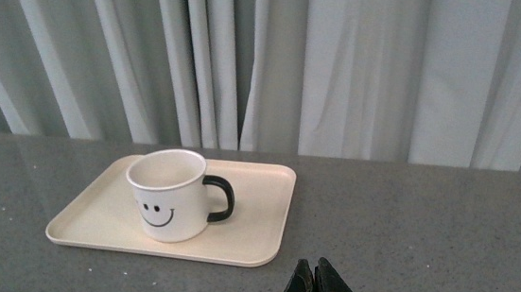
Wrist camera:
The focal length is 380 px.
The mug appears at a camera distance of 0.439 meters.
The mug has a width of 0.105 meters.
